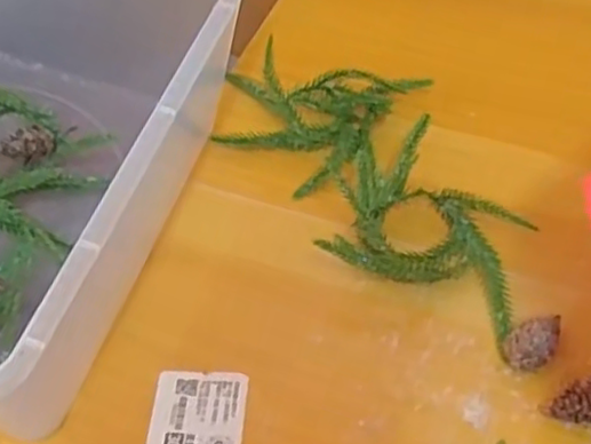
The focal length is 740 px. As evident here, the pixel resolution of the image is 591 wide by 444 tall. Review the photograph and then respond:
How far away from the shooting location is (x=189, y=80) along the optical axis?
34.7cm

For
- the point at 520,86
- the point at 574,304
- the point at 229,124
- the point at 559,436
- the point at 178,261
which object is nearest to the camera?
the point at 559,436

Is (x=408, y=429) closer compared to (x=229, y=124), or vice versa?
(x=408, y=429)

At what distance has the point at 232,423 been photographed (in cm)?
38.4

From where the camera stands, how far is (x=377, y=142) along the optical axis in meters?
0.478

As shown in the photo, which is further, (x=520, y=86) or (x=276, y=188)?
(x=520, y=86)

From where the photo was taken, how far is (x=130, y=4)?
62.4 cm

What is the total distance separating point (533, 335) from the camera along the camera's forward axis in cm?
37.4

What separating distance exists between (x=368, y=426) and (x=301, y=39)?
1.067 feet

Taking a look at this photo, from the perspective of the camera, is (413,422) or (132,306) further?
(132,306)

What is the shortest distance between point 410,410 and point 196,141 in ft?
0.734

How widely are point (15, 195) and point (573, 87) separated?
0.400 metres

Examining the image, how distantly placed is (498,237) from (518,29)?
22.7cm

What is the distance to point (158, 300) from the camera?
0.432 metres

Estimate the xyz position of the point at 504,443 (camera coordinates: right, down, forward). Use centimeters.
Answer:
(10.3, 10.9, 36.3)

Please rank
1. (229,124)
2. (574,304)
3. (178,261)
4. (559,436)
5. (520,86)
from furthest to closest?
(520,86) → (229,124) → (178,261) → (574,304) → (559,436)

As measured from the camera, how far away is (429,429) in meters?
0.370

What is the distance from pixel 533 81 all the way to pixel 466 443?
0.312m

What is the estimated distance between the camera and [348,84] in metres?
0.502

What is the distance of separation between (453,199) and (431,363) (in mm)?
99

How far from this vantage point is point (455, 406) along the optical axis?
37.6 centimetres

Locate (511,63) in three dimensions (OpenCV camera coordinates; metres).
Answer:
(0.169, -0.124, 0.575)

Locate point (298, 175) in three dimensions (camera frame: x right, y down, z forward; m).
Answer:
(0.002, -0.030, 0.479)
